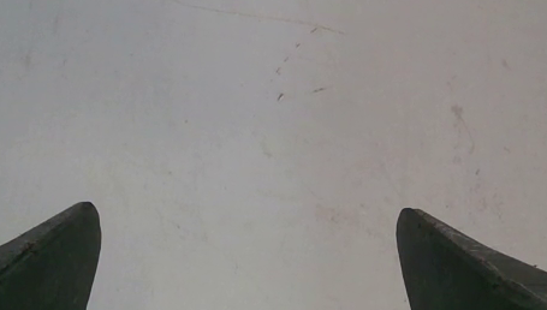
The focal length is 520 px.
From the lens, the surface at (202, 1) is about 14.7 in away.
From the lens, the surface at (543, 88) is about 18.3 in away.
From the lens, the surface at (173, 309) is about 13.1 in away.
